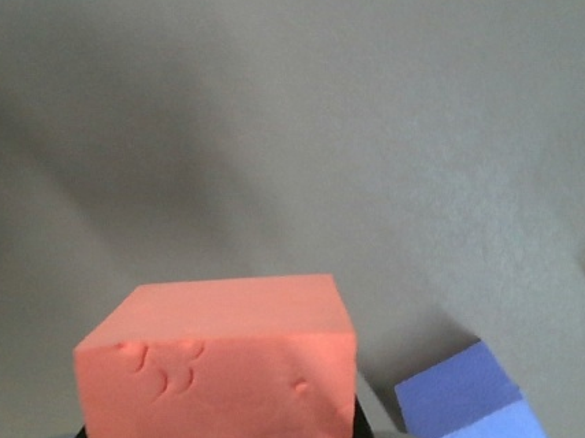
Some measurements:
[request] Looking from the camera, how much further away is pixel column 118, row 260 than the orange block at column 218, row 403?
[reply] ~19.3 centimetres
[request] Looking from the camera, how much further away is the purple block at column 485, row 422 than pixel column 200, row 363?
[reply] ~14.5 centimetres
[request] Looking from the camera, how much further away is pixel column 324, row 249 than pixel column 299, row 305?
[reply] ~16.7 centimetres
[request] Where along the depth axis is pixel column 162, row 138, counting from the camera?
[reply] ~28.9 centimetres
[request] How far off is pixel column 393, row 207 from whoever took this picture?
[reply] ~29.4 centimetres
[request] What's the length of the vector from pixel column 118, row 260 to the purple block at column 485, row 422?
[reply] ~21.1 centimetres
